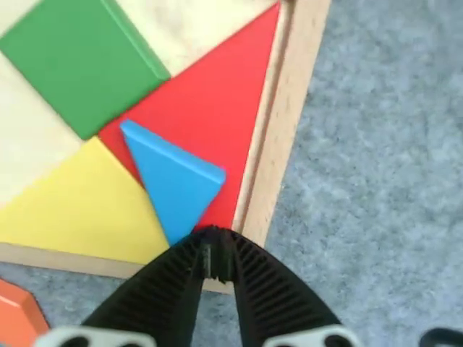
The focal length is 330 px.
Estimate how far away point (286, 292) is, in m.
0.091
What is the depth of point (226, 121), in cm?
10.1
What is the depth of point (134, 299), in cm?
8.6
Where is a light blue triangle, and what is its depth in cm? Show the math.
Position in the image: (177, 184)
Endpoints: (143, 185), (203, 160)
Size in pixels = √((203 − 143)² + (185 − 160)²) = 65 px
True size ≈ 2.0 cm
Depth = focal length × true size / size in pixels = 330 × 2.0 / 65 = 10.2 cm
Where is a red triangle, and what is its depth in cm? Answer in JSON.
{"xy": [218, 108], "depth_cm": 9.9}
